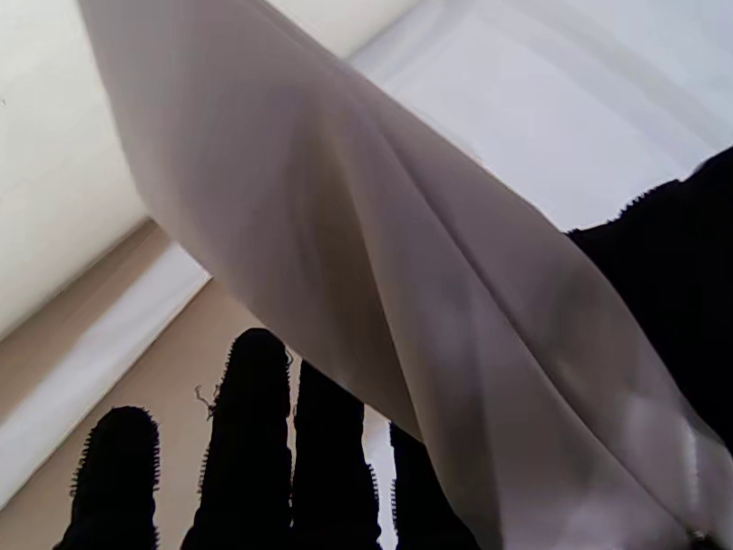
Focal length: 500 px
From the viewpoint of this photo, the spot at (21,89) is 22.0 cm away.
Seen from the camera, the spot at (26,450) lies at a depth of 38.7 cm.
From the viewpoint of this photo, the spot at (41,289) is 36.7 cm away.
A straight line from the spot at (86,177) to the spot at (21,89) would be 9.5 cm long.
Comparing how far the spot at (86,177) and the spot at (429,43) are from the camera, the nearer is the spot at (86,177).
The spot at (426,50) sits 55.9 cm from the camera.
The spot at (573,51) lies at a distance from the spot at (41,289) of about 58.4 cm.
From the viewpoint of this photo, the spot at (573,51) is 57.0 cm away.
